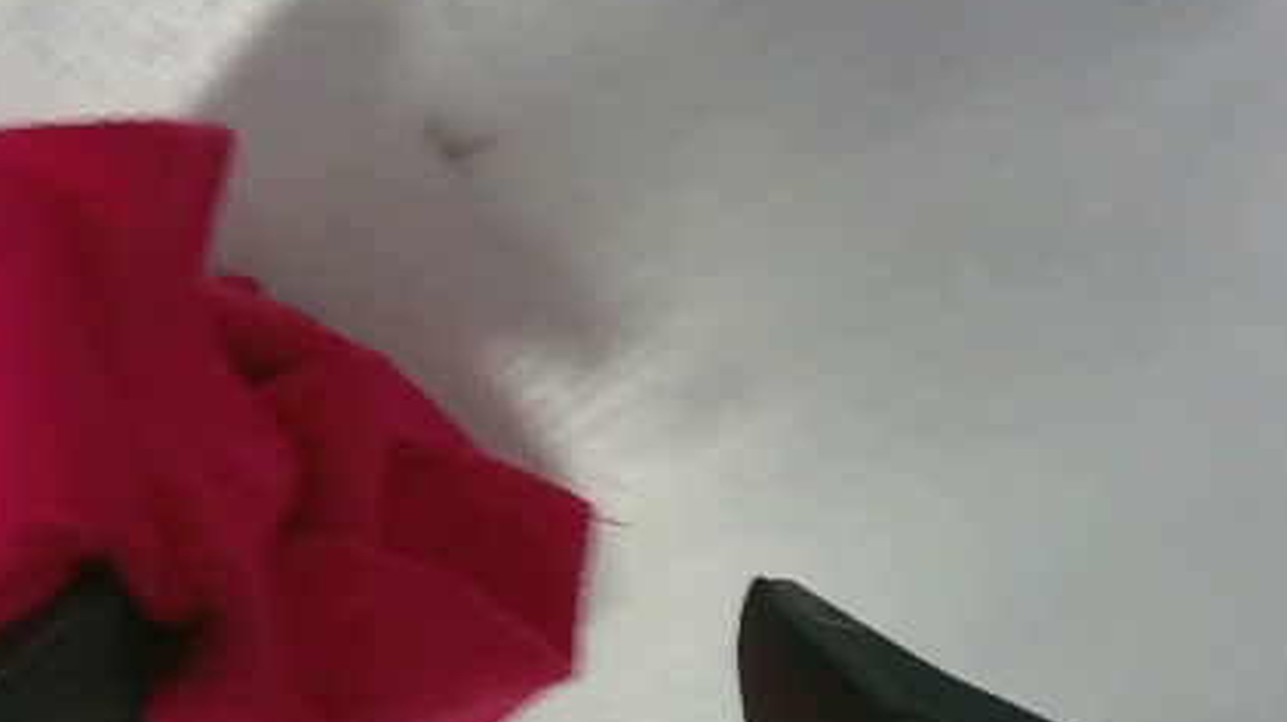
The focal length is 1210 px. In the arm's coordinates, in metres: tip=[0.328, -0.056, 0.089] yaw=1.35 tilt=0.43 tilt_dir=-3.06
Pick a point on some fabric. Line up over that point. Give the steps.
Fabric: at (13, 388)
Where the gripper would land: (482, 450)
Gap right in the image ≈ -0.042 m
Gap up in the image ≈ 0.033 m
Image right, in the arm's axes = (cos(yaw), sin(yaw)) = (cos(1.35), sin(1.35)) = (0.219, 0.976)
Image up, in the arm's axes = (-sin(yaw), cos(yaw)) = (-0.976, 0.219)
Move = gap right · image right + gap up · image up = -0.042 · (0.219, 0.976) + 0.033 · (-0.976, 0.219) = (-0.041, -0.034) m
New position = tip + move = (0.328, -0.056) + (-0.041, -0.034) = (0.287, -0.090) m
Length of the move = √((-0.041)² + (-0.034)²) = 0.053 m
Already lined up (within 0.02 m)? 0.053 ≥ 0.02, so no
